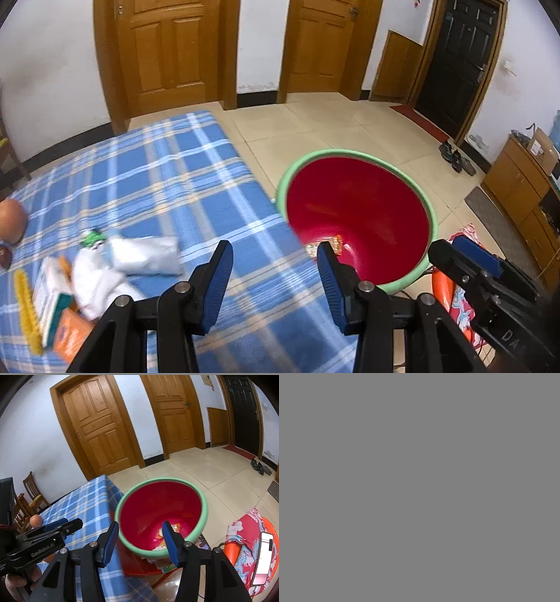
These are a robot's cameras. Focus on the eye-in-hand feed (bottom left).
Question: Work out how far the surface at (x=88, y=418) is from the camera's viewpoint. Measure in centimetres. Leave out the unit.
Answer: 123.2

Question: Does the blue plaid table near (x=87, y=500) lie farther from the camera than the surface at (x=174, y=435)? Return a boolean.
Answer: False

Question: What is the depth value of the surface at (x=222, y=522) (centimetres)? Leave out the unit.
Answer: 65.5

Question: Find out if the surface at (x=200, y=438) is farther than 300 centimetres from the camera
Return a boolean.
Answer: False

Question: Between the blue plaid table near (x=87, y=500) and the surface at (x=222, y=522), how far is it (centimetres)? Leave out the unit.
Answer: 91.7

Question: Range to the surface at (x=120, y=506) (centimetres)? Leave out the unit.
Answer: 31.6

